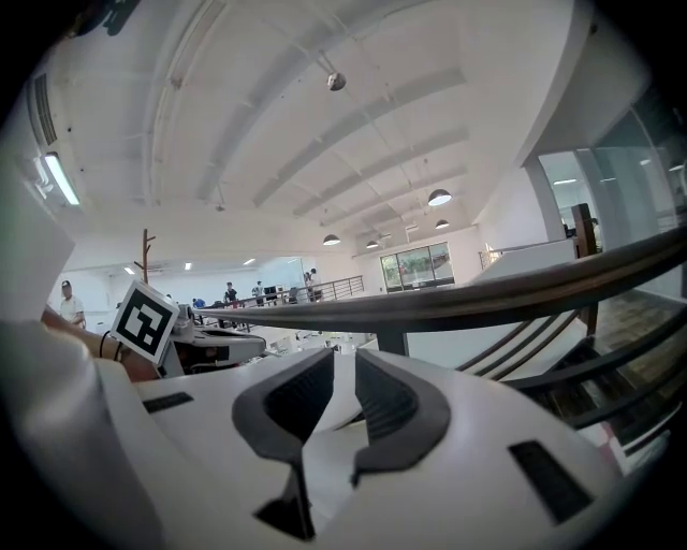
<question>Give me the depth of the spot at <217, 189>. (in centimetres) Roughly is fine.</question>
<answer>Depth: 295 cm.</answer>
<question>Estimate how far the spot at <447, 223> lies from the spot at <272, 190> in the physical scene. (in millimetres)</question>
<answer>~5426 mm</answer>
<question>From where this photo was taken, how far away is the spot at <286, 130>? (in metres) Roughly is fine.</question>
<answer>That's 2.22 m.</answer>
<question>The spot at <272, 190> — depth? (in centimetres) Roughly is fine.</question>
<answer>It's 364 cm away.</answer>
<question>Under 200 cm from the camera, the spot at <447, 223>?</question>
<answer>no</answer>
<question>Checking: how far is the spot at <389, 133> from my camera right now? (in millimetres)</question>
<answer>2600 mm, roughly.</answer>
